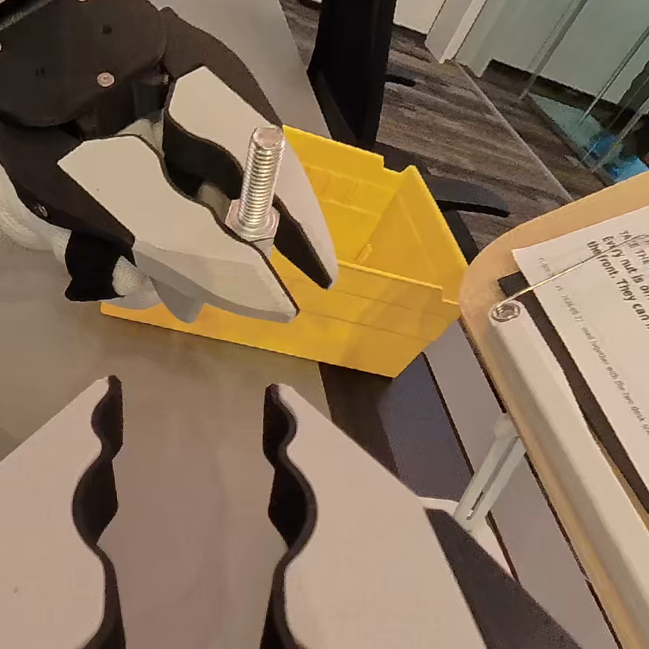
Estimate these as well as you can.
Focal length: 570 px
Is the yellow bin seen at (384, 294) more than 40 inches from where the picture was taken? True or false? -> False
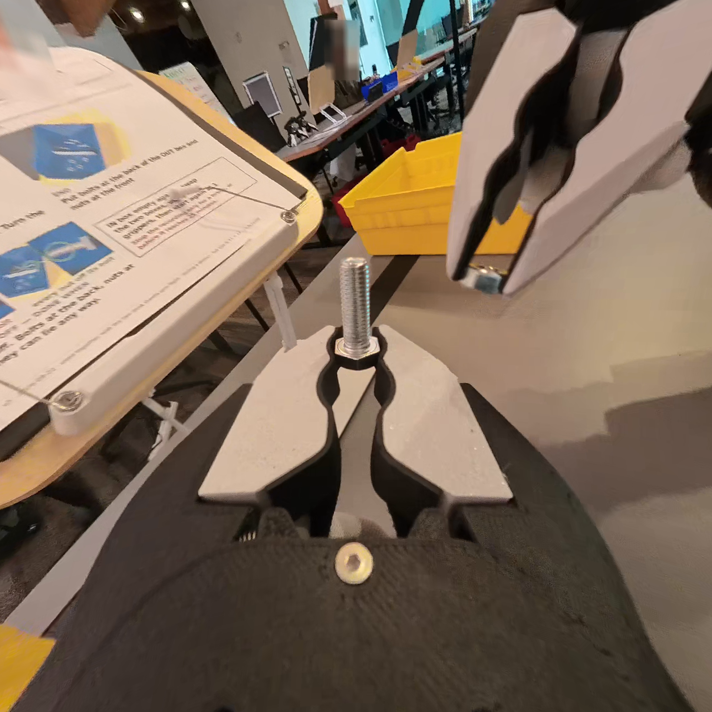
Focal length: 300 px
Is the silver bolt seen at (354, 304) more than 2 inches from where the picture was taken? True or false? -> True
